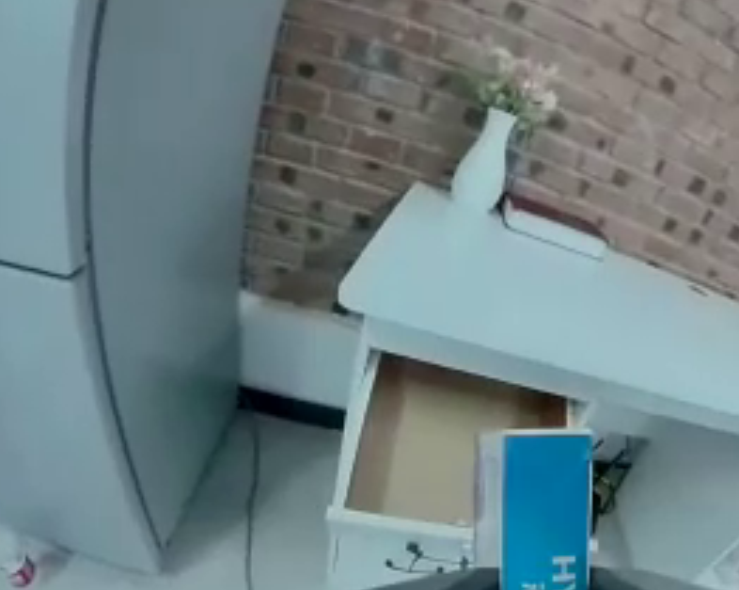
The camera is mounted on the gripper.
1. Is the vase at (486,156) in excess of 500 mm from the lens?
yes
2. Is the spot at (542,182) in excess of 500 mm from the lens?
yes
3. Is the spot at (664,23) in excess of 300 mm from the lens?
yes
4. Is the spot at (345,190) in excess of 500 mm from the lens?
yes
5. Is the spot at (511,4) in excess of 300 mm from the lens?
yes
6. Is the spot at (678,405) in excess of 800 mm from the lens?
no
